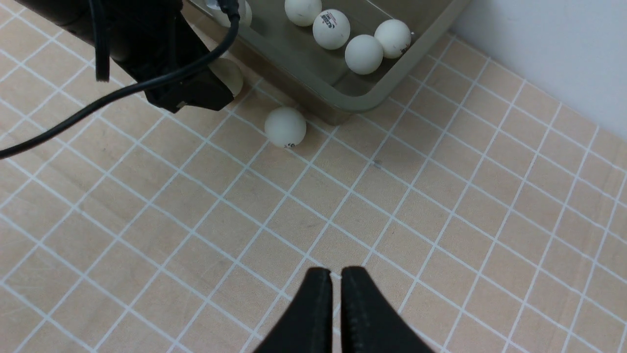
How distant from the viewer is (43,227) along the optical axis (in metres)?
0.38

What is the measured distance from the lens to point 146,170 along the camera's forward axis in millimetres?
411

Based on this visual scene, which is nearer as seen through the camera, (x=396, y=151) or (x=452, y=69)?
(x=396, y=151)

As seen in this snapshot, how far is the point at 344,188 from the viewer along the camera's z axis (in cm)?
43.3

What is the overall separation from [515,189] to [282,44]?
0.29m

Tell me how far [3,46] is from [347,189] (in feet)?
1.21

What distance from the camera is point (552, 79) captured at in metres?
0.50

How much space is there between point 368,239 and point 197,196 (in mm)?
163

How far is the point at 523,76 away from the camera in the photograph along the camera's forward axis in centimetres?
52.3

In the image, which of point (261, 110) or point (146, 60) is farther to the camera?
point (261, 110)

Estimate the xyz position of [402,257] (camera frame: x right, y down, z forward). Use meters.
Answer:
(0.074, 0.068, 0.414)

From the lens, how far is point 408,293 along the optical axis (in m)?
0.40

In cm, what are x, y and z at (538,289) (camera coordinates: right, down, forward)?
(20.3, 9.9, 42.1)

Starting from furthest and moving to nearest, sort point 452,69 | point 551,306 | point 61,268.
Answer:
point 452,69, point 551,306, point 61,268

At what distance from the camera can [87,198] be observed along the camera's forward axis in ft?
1.29

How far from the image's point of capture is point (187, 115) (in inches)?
17.24

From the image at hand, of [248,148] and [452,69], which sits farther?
[452,69]

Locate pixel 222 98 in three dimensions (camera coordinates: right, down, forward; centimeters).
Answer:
(-8.8, -7.5, 39.0)

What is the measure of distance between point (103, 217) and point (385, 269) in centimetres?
25.3

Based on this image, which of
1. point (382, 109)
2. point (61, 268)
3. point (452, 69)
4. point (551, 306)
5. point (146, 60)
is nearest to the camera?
point (146, 60)

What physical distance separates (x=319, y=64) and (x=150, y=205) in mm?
227

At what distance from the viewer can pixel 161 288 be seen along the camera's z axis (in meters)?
0.37

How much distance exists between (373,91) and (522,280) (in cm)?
22.8
